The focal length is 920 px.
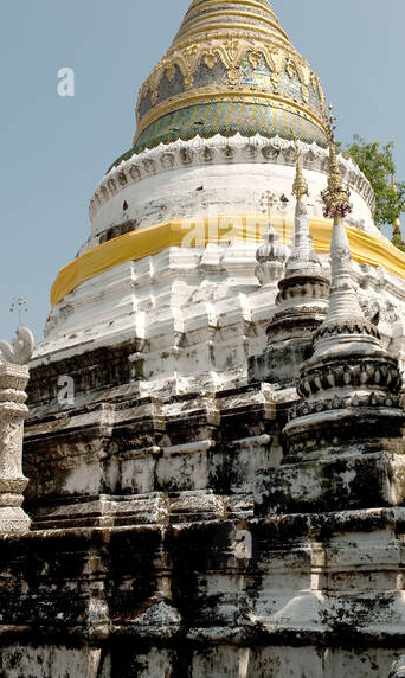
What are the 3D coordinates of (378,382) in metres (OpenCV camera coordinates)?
(1.77, 0.43, 9.15)

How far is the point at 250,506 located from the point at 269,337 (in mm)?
3885

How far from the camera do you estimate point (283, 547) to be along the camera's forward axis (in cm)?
812

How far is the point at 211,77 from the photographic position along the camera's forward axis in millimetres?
26951

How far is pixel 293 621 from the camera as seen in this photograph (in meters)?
7.63

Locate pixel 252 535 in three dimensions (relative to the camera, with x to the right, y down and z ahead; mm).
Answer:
(463, 1768, 8386)

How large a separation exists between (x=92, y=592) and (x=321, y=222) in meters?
13.0

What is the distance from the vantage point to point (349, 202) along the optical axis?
78.5 ft

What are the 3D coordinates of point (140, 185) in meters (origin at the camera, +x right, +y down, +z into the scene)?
(-1.65, -4.12, 24.43)

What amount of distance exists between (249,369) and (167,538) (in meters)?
5.91

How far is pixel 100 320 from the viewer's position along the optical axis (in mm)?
19283

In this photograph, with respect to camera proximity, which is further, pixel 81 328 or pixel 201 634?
pixel 81 328

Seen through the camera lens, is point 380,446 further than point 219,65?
No

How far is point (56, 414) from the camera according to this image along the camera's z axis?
15948mm

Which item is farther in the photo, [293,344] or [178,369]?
[178,369]

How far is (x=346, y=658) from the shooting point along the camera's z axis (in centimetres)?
735

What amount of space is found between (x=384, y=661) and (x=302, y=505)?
1.82 m

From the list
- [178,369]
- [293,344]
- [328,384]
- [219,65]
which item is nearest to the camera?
[328,384]

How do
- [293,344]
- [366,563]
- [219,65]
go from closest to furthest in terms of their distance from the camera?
[366,563] → [293,344] → [219,65]

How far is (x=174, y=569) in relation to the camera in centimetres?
858

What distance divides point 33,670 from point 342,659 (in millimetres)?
3102

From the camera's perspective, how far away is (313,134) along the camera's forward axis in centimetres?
2531

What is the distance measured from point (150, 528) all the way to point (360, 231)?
14338 millimetres
